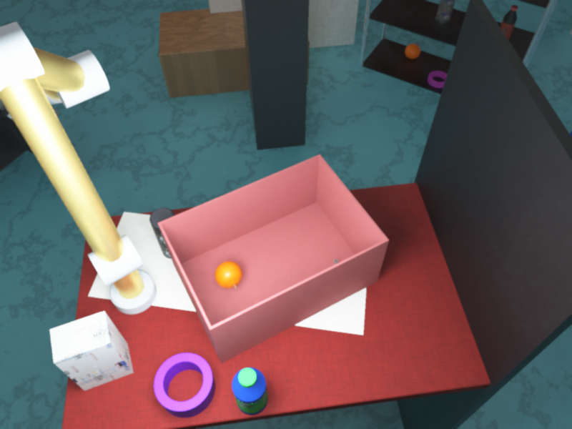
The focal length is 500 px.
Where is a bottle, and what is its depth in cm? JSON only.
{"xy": [250, 391], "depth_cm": 86.8}
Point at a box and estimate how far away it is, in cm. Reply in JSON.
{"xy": [91, 351], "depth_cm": 87.0}
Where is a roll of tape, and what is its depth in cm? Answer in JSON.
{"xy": [175, 369], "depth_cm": 97.7}
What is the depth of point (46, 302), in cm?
197.1
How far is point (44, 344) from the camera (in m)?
1.869
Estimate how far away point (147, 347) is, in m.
1.030
